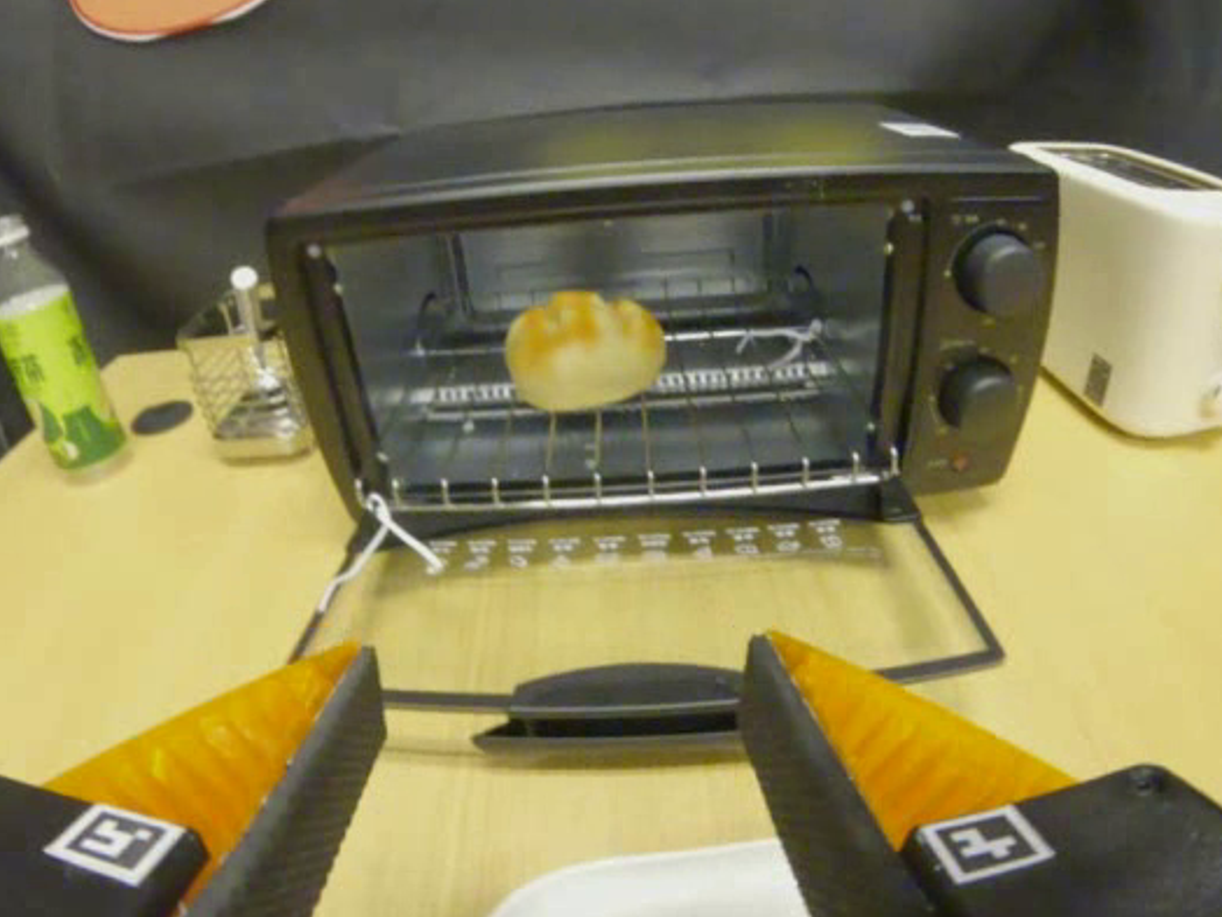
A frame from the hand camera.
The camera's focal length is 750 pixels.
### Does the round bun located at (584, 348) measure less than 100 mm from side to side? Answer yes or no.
Yes.

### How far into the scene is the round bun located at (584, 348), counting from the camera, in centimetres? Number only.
34.5

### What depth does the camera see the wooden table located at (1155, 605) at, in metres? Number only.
0.251

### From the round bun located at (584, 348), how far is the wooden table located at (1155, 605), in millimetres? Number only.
318

